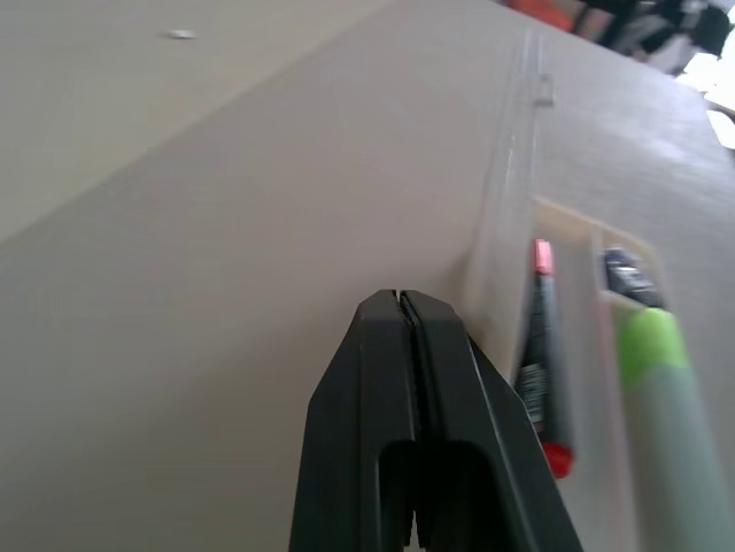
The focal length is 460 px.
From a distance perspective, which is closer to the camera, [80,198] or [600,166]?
[80,198]

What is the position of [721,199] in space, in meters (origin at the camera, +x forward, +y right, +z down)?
(0.329, 0.261, -0.058)

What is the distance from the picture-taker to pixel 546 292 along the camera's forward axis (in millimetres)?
173

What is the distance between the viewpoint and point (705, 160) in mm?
376

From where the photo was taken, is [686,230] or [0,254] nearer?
[0,254]

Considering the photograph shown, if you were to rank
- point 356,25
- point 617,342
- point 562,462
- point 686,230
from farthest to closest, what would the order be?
1. point 356,25
2. point 686,230
3. point 617,342
4. point 562,462

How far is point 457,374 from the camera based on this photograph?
0.211 feet

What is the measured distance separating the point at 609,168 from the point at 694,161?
0.113 metres

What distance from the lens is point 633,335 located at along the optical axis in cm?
18.0

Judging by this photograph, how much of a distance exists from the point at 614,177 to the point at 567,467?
24.8cm

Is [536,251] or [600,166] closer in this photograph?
[536,251]

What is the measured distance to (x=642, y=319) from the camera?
186 millimetres

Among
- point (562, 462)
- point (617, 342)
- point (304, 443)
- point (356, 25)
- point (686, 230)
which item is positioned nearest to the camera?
point (304, 443)

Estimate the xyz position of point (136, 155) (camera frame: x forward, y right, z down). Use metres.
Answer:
(0.212, -0.109, -0.058)

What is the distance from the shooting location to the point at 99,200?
187mm

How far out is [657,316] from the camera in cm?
18.8

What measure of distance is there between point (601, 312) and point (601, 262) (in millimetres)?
32

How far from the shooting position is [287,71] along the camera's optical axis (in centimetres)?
30.2

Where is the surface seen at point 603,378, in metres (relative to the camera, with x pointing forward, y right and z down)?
(0.172, 0.090, 0.039)

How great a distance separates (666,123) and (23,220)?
0.494 m

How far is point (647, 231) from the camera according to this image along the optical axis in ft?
0.871

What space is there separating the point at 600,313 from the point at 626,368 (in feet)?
0.096
